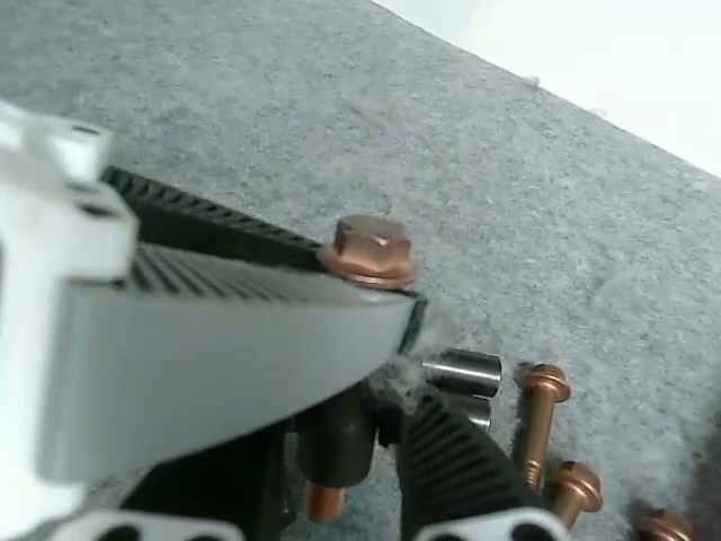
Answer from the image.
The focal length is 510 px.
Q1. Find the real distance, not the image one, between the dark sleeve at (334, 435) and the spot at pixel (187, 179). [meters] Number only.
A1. 0.217

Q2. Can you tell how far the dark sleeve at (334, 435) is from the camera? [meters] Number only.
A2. 0.109

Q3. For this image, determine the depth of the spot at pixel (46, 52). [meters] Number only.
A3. 0.351

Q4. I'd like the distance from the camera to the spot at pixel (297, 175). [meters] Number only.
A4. 0.304

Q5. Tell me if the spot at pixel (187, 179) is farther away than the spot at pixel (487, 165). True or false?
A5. false

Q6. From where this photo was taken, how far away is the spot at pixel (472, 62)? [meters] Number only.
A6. 0.458

